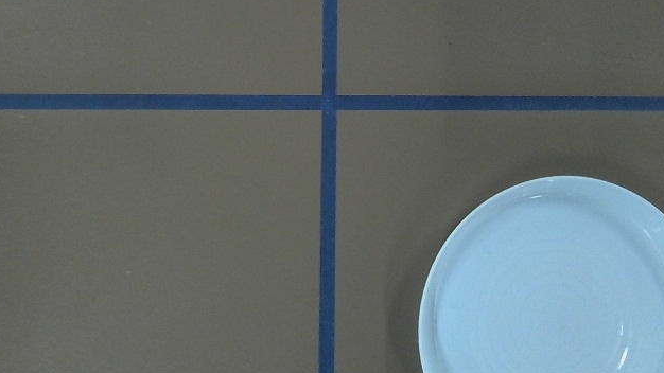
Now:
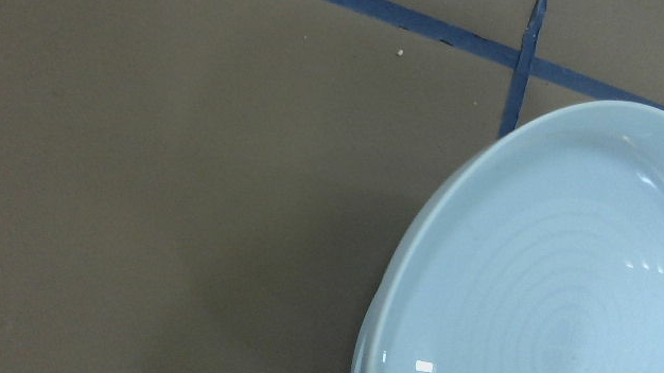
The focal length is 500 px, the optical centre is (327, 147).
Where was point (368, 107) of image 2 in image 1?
out of view
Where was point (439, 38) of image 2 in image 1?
out of view
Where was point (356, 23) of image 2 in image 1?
out of view
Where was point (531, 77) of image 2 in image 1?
out of view
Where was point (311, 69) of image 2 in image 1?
out of view
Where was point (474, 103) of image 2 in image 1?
out of view
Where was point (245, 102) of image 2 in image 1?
out of view
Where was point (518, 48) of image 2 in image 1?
out of view
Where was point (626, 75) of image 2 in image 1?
out of view
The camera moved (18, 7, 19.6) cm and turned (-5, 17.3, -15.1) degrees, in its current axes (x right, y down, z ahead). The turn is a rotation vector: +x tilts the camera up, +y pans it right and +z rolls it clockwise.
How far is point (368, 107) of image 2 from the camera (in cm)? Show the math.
Same point in image 1: out of view, so can't triangulate
Depth ~ 22.2 cm
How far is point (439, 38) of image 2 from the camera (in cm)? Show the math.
Same point in image 1: out of view, so can't triangulate
Depth ~ 23.2 cm
